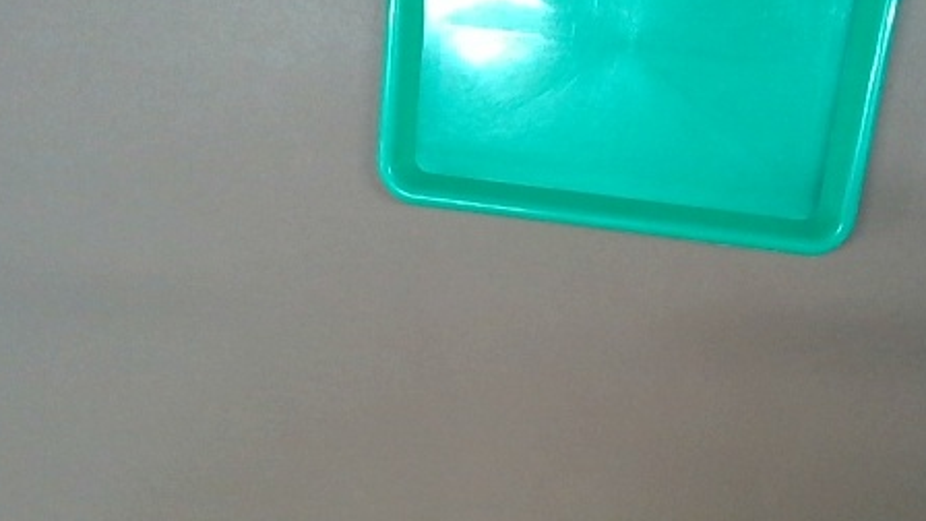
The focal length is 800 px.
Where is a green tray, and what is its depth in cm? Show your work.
Pixel: (639, 44)
Edges: (389, 7), (883, 64)
Span in the image = sqrt((883 - 389)**2 + (64 - 7)**2) = 497 px
True span ~ 33.4 cm
Depth = focal length * true span / span in the image = 800 * 33.4 / 497 = 53.8 cm
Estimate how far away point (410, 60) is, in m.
0.562
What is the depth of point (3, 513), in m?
0.683
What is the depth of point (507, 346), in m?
0.618
